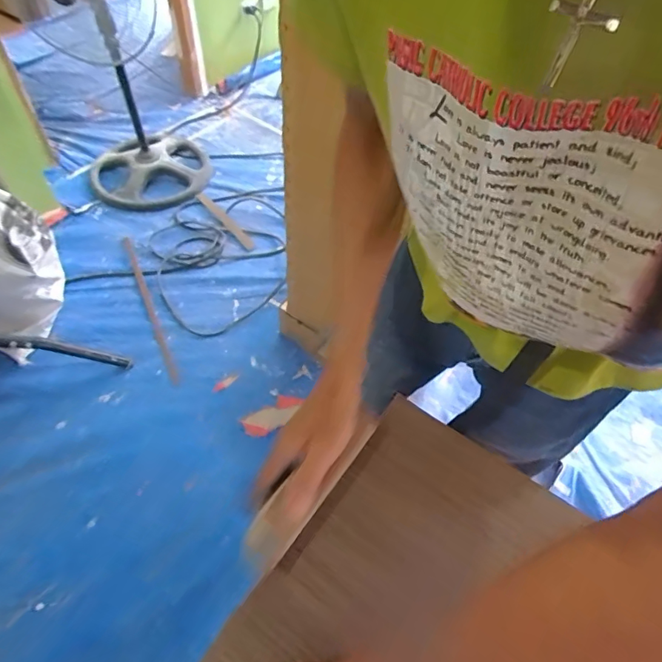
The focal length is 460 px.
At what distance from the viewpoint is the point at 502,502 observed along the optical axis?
1.461ft

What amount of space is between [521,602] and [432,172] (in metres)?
0.241

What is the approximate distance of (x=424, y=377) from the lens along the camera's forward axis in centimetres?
72.6

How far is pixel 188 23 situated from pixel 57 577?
2.270m

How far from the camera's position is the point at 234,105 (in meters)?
2.249

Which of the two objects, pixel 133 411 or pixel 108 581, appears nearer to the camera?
pixel 108 581

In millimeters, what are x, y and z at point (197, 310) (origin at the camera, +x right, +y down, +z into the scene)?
(-434, -66, 1487)

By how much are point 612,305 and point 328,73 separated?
81.5 centimetres

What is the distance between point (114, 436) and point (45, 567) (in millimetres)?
333

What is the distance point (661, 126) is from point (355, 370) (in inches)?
11.58

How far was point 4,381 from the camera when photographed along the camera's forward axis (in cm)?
130.5

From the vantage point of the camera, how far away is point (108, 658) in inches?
37.91

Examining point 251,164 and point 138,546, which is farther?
point 251,164

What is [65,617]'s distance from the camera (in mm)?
1012

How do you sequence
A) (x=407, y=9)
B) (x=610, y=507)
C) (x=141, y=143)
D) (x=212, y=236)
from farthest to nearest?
(x=141, y=143) → (x=212, y=236) → (x=610, y=507) → (x=407, y=9)

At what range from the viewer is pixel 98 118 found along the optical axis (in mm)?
2109

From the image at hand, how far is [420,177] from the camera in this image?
0.877ft

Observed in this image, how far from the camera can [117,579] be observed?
1064mm

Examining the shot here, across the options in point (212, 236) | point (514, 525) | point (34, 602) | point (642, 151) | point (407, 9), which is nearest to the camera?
point (642, 151)

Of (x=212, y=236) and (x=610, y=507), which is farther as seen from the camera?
(x=212, y=236)

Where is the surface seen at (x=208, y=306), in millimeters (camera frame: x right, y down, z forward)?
(-398, -80, 1490)

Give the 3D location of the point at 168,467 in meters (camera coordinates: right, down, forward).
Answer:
(-0.432, 0.361, 1.215)

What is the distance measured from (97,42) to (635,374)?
279.1 cm
